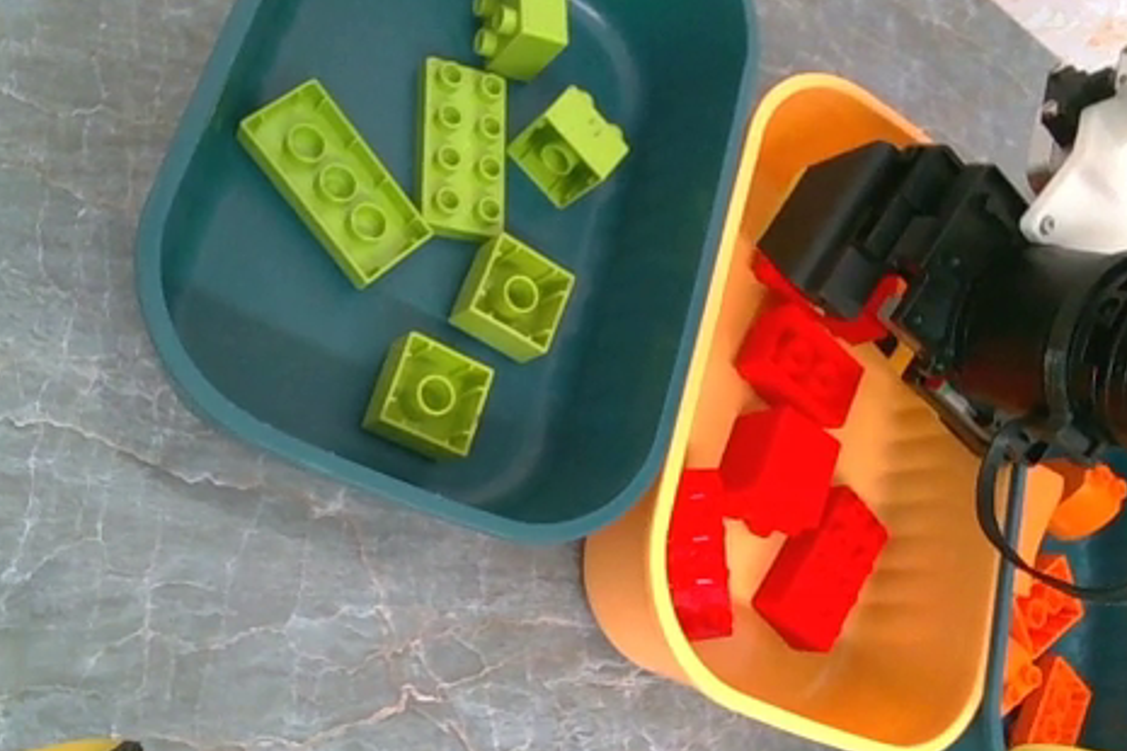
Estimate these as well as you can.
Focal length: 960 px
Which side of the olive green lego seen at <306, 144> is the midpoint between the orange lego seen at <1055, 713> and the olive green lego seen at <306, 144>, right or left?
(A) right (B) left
(A) right
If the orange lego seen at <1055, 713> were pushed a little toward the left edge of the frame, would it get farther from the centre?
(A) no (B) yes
(A) no
